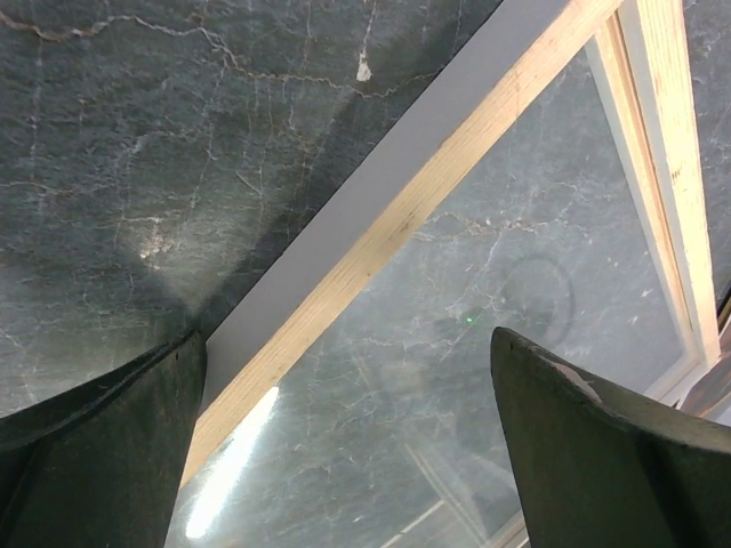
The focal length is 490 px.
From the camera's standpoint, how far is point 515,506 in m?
0.454

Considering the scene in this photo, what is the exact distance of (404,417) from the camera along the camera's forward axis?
0.814 ft

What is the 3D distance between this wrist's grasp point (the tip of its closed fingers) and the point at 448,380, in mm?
115

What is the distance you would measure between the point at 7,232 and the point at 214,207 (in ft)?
0.152

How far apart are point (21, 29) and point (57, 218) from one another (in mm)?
40

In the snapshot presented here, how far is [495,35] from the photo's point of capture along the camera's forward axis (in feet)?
0.444

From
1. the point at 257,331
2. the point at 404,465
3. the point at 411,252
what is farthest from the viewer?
the point at 404,465

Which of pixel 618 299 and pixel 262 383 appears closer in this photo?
pixel 262 383

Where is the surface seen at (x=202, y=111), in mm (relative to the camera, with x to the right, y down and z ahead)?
(-38, -38, 114)

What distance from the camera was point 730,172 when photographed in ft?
0.913

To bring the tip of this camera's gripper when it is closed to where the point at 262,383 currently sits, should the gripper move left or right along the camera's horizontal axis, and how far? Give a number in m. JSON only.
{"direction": "left", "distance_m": 0.025}

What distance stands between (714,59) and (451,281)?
0.471ft

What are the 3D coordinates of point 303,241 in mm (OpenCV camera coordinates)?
(-19, -10, 147)

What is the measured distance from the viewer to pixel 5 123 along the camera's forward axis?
0.095 m

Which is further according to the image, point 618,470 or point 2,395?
point 2,395

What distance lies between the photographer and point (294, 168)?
135mm

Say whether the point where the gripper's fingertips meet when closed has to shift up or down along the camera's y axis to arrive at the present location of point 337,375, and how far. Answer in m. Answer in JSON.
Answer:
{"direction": "down", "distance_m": 0.022}

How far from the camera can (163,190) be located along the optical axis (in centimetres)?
12.0

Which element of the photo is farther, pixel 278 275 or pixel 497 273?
pixel 497 273

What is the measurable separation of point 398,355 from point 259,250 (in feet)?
0.302

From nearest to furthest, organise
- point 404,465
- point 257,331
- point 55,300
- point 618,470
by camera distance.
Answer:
1. point 618,470
2. point 55,300
3. point 257,331
4. point 404,465

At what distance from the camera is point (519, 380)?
121mm

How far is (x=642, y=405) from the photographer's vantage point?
0.287 feet

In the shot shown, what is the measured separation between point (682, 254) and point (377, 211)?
0.677 ft

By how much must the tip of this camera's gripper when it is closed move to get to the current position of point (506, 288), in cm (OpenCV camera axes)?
(7.0, -1.3, 7.7)

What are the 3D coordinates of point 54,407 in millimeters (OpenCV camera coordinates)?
(-56, 24, 86)

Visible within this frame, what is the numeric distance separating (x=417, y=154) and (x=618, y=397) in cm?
7.7
